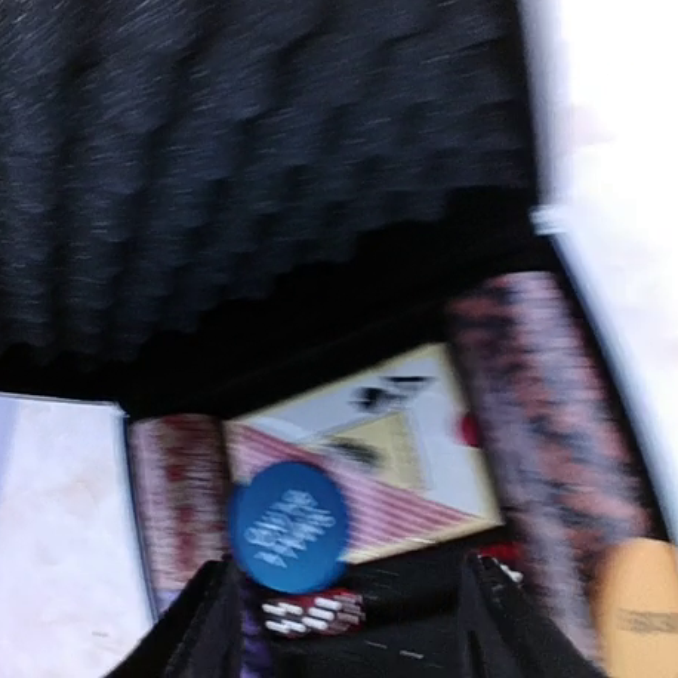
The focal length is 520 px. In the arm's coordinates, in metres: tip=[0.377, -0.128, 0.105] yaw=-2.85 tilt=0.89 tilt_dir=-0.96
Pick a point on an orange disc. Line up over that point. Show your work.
Orange disc: at (644, 612)
Going straight down, the gripper lands at: (433, 552)
Error right in the picture ≈ 0.065 m
Error up in the picture ≈ -0.021 m
Picture right, in the arm's axes = (cos(yaw), sin(yaw)) = (cos(-2.85), sin(-2.85)) = (-0.958, -0.287)
Picture up, in the arm's axes = (-sin(yaw), cos(yaw)) = (0.287, -0.958)
Move = error right * picture right + error up * picture up = 0.065 * (-0.958, -0.287) + (-0.021) * (0.287, -0.958) = (-0.068, 0.001) m
New position = tip + move = (0.377, -0.128) + (-0.068, 0.001) = (0.309, -0.127) m
Distance to move = sqrt((-0.068)^2 + 0.001^2) = 0.068 m
Lined up before moving (within 0.02 m)? 0.068 >= 0.02, so no
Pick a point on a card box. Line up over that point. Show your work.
Card box: at (378, 456)
Going straight down, the gripper lands at: (433, 552)
Error right in the picture ≈ -0.017 m
Error up in the picture ≈ 0.034 m
Picture right, in the arm's axes = (cos(yaw), sin(yaw)) = (cos(-2.85), sin(-2.85)) = (-0.958, -0.287)
Picture up, in the arm's axes = (-sin(yaw), cos(yaw)) = (0.287, -0.958)
Move = error right * picture right + error up * picture up = -0.017 * (-0.958, -0.287) + 0.034 * (0.287, -0.958) = (0.026, -0.028) m
New position = tip + move = (0.377, -0.128) + (0.026, -0.028) = (0.403, -0.156) m
Distance to move = sqrt(0.026^2 + (-0.028)^2) = 0.038 m
Lined up before moving (within 0.02 m)? 0.038 >= 0.02, so no
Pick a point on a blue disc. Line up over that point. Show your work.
Blue disc: at (287, 524)
Going straight down, the gripper lands at: (433, 552)
Error right in the picture ≈ -0.051 m
Error up in the picture ≈ 0.011 m
Picture right, in the arm's axes = (cos(yaw), sin(yaw)) = (cos(-2.85), sin(-2.85)) = (-0.958, -0.287)
Picture up, in the arm's axes = (-sin(yaw), cos(yaw)) = (0.287, -0.958)
Move = error right * picture right + error up * picture up = -0.051 * (-0.958, -0.287) + 0.011 * (0.287, -0.958) = (0.052, 0.004) m
New position = tip + move = (0.377, -0.128) + (0.052, 0.004) = (0.429, -0.124) m
Distance to move = sqrt(0.052^2 + 0.004^2) = 0.052 m
Lined up before moving (within 0.02 m)? 0.052 >= 0.02, so no
